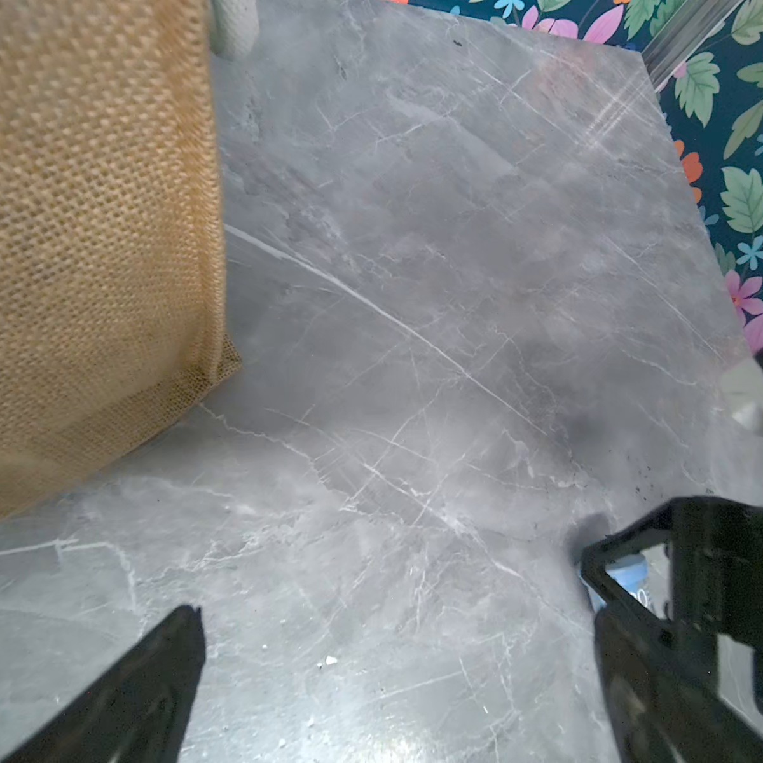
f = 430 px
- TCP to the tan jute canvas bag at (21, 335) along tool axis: 0.042 m
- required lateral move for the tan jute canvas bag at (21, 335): Left
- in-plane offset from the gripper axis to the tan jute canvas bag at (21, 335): 0.100 m left, 0.049 m up
